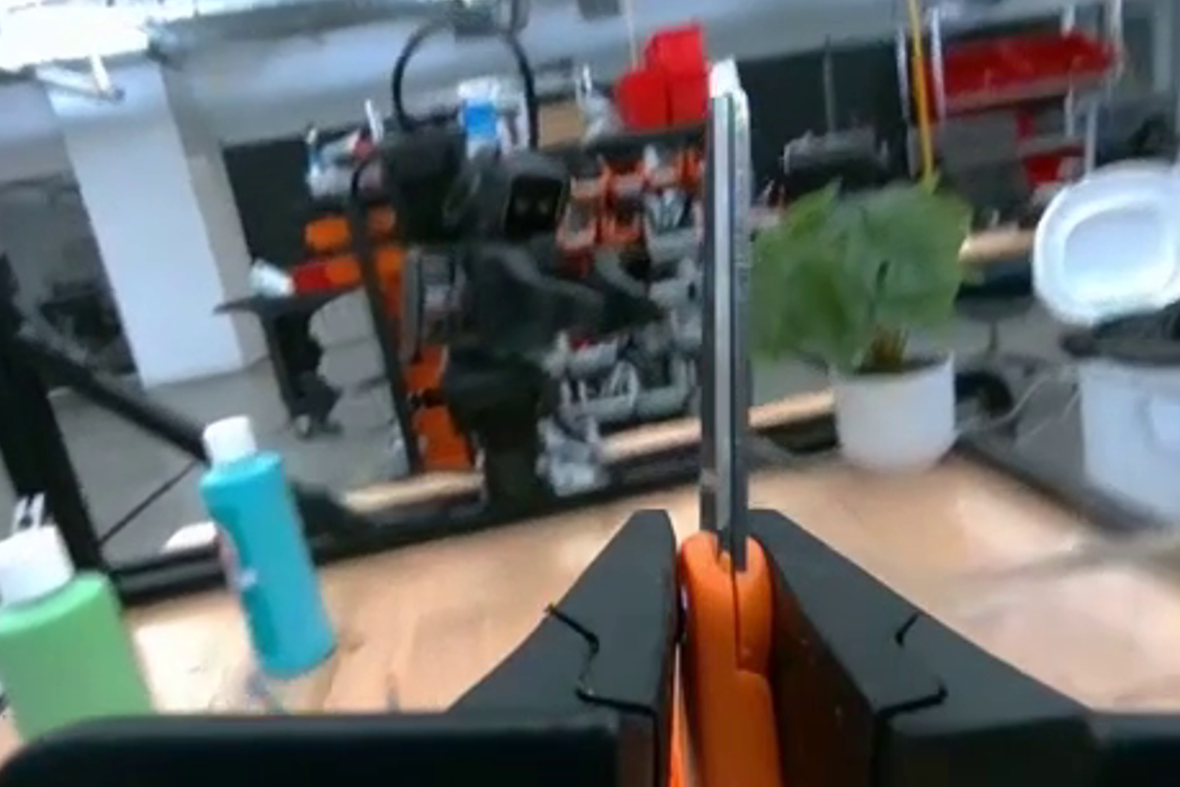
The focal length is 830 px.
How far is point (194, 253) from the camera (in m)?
4.79
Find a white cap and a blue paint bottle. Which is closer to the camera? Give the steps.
White cap: at (29, 567), depth: about 34.5 cm
Blue paint bottle: at (245, 482), depth: about 49.8 cm
Depths: 34.5 < 49.8
Closer to the camera: white cap
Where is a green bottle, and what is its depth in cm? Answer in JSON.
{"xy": [57, 649], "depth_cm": 34.2}
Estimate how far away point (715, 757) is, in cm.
8.4
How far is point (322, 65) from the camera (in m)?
4.69
